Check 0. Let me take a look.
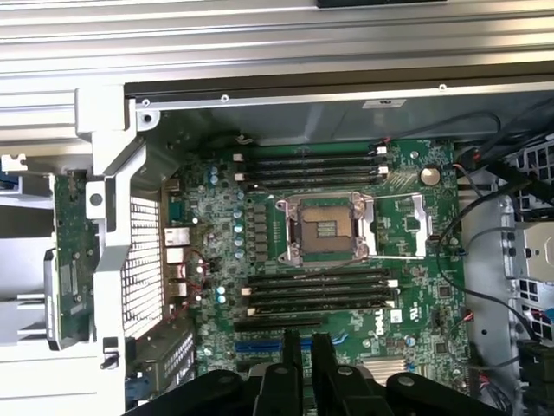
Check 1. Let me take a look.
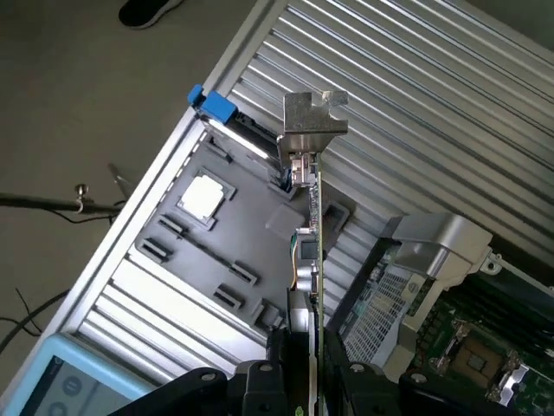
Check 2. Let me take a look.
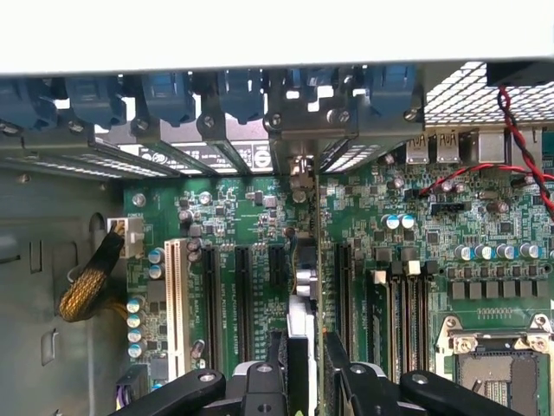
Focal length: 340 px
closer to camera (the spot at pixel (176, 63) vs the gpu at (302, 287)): The spot at pixel (176, 63).
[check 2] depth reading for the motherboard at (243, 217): 213 millimeters.
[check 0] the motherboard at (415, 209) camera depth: 311 millimeters.
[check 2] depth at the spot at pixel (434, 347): 212 millimeters.
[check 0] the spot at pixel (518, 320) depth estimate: 350 millimeters.
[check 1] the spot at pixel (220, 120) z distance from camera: 295 millimeters.
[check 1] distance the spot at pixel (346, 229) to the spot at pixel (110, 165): 1150 millimeters.
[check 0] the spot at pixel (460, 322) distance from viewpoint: 335 millimeters.
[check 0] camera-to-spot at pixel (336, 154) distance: 360 millimeters.
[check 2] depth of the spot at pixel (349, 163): 163 millimeters.
